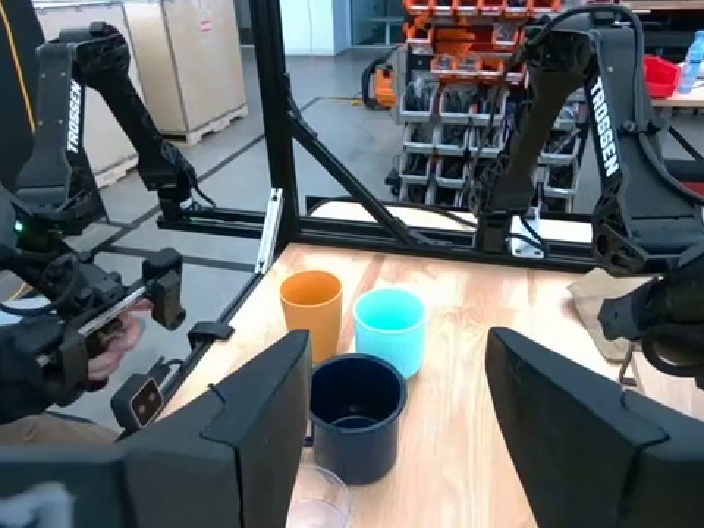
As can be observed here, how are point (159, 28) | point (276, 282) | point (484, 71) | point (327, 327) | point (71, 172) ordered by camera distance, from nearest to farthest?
point (71, 172) < point (327, 327) < point (276, 282) < point (484, 71) < point (159, 28)

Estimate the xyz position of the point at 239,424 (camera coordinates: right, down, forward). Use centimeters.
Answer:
(-1.5, 2.1, 6.2)

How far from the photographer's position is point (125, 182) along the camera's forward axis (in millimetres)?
3486

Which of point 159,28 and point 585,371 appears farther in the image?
point 159,28

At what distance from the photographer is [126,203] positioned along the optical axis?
3179mm

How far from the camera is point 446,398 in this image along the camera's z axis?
0.55m

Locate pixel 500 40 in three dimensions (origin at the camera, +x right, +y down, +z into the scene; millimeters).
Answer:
(649, -974, 2056)

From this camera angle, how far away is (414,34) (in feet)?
7.27

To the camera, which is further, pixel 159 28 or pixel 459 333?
pixel 159 28

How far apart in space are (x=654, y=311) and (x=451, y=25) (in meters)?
2.12

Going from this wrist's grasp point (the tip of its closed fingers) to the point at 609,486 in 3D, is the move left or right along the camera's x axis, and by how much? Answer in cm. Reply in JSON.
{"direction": "right", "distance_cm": 2.4}

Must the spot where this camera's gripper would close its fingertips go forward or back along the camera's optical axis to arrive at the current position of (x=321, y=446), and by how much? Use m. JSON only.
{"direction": "forward", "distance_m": 0.329}

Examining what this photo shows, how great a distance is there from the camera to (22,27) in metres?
2.13

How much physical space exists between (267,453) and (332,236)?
31.14 inches

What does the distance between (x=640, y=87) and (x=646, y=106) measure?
0.02m

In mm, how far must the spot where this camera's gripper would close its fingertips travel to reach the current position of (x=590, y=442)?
49

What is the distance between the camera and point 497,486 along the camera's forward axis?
45.4 cm

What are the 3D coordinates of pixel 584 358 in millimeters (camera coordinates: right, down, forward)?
(294, 120, 595)

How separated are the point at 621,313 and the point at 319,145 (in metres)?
0.52

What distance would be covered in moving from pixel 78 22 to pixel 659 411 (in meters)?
3.64

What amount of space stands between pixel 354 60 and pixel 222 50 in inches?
96.42

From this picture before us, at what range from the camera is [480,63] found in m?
2.16

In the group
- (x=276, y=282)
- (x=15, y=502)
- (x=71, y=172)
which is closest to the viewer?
(x=15, y=502)

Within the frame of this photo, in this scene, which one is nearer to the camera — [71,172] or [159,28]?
[71,172]

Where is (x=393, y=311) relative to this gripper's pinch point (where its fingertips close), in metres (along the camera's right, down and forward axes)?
(0.040, 0.039, 0.466)

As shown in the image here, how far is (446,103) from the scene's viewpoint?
89.01 inches

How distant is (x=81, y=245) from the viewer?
2.71 meters
